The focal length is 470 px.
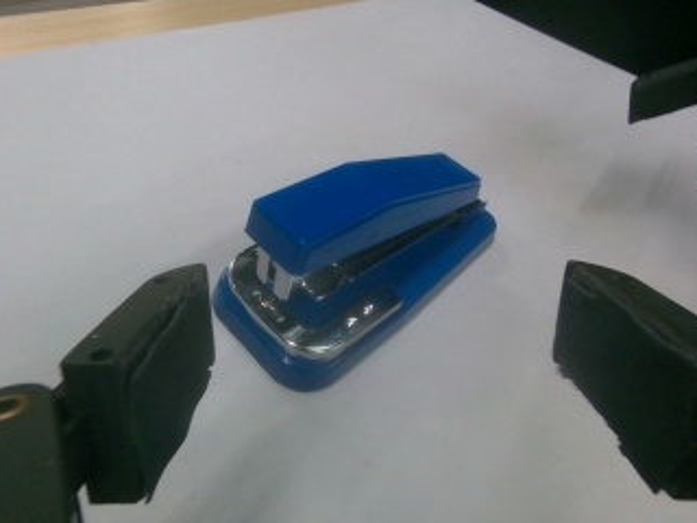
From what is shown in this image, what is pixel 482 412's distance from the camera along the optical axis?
0.169 metres

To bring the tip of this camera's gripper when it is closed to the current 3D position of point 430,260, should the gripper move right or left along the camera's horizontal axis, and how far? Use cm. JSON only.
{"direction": "right", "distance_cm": 2.7}

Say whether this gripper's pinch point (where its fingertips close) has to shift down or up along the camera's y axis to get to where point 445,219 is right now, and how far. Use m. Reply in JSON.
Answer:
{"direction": "up", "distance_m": 0.026}

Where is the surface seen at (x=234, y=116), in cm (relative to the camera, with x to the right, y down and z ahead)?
(-6.5, -8.2, 26.5)

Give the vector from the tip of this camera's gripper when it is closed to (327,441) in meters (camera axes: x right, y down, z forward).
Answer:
(-0.014, 0.050, 0.036)

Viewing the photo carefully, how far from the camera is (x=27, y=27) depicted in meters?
0.328

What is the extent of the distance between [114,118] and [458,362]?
207 mm

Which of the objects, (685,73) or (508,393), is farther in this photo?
(685,73)

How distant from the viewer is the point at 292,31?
0.362 meters

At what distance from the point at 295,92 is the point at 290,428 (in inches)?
8.61

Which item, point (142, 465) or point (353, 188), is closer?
point (142, 465)

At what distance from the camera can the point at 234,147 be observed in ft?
0.807

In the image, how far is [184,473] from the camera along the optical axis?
0.134 metres

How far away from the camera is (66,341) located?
0.154 meters

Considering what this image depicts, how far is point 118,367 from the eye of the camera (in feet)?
0.205

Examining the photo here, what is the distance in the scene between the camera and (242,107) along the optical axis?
274mm

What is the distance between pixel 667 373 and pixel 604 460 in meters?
0.120

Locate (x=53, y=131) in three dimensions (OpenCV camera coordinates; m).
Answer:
(-0.143, -0.063, 0.225)

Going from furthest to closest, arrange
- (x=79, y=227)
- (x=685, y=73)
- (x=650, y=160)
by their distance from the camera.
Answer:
1. (x=650, y=160)
2. (x=685, y=73)
3. (x=79, y=227)

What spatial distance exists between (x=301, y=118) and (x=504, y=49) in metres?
0.250

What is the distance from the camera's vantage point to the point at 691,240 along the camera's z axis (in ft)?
0.900

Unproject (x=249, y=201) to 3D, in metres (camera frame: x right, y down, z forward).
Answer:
(-0.046, -0.028, 0.220)

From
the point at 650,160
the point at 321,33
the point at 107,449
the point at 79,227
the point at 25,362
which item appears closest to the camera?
the point at 107,449

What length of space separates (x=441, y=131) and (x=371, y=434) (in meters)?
0.209

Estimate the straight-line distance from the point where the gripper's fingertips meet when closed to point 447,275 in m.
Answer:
0.096

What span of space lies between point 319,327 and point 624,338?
3.90 inches

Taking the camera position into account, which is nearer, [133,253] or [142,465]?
[142,465]
